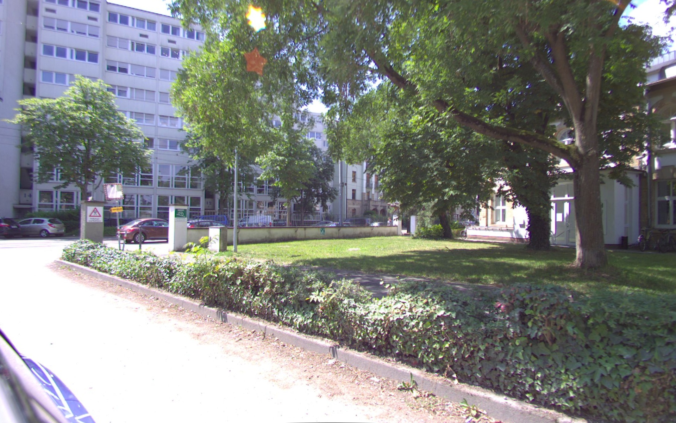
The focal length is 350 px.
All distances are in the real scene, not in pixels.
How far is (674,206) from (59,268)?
24117 mm

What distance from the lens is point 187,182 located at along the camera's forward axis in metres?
43.8

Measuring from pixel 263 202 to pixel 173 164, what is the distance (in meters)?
14.2

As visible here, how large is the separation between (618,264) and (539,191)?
539 cm

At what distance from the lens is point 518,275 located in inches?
289

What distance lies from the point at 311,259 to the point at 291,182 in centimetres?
1533

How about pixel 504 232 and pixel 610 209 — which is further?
pixel 504 232

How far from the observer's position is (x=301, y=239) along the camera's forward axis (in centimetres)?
1974

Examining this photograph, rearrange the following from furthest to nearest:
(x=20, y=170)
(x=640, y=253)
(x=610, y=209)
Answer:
1. (x=20, y=170)
2. (x=610, y=209)
3. (x=640, y=253)

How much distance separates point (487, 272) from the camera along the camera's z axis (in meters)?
7.71

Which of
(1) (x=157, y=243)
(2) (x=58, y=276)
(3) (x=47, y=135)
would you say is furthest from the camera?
(3) (x=47, y=135)

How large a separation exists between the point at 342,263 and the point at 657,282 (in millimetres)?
6471

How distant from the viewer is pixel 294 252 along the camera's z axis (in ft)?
42.3

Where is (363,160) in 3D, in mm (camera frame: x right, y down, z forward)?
(1082, -1686, 12367)

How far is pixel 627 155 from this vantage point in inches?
456

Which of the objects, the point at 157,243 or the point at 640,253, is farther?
the point at 157,243

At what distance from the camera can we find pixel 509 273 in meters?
7.66

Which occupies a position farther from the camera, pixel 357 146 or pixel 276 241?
pixel 276 241

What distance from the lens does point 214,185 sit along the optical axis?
1623 inches

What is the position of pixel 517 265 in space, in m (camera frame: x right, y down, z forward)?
(4.39, 1.28, 8.37)

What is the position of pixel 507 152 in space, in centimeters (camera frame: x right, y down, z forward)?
(609, -194, 1226)

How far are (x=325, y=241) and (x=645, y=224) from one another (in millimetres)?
15728

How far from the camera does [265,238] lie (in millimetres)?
17744
